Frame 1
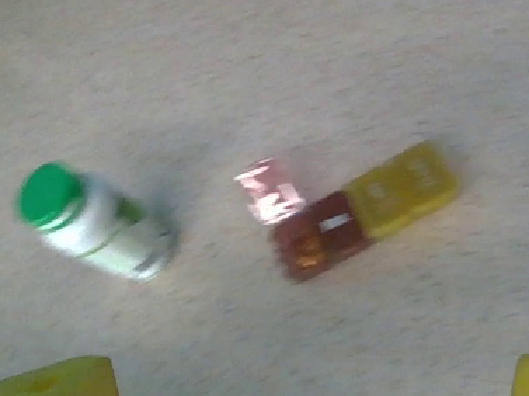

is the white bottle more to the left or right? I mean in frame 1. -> Left.
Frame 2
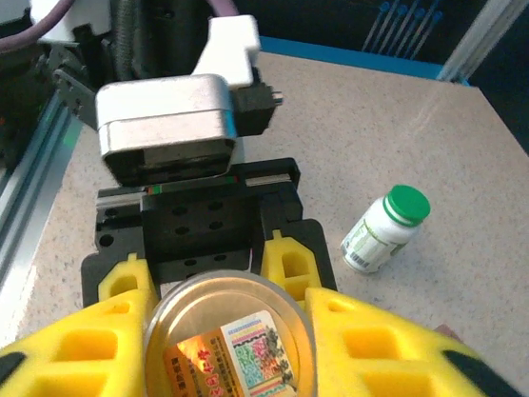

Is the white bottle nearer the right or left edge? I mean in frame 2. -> Right.
